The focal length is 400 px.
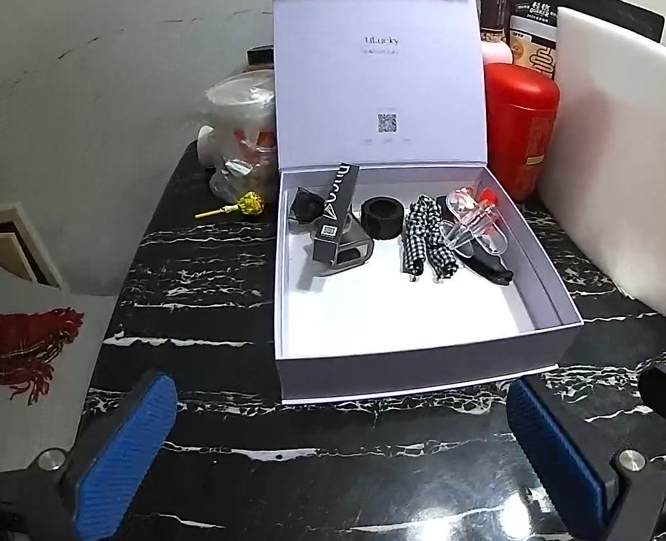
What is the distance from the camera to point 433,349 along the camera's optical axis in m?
0.245

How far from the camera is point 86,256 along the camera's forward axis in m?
0.768

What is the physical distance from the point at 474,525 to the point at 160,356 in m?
0.271

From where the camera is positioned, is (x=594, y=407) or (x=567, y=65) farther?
(x=567, y=65)

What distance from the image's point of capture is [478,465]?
23.9cm

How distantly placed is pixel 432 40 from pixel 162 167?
49.4cm

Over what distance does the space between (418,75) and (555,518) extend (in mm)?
414

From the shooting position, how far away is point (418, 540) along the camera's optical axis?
8.05 inches

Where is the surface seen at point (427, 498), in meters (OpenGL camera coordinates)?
(0.061, -0.149, -0.225)

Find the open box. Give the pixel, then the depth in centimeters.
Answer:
[409,378], 27.0 centimeters

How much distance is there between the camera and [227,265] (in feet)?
1.254

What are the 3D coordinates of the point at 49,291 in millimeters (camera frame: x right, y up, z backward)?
(-611, -51, -703)

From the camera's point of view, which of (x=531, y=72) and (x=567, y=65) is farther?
(x=531, y=72)

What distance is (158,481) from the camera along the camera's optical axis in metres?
0.230

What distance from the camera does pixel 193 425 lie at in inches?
10.38

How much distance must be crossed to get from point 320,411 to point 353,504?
7.3cm

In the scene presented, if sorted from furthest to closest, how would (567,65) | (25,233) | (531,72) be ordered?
(25,233) > (531,72) > (567,65)

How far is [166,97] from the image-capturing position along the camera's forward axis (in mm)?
552
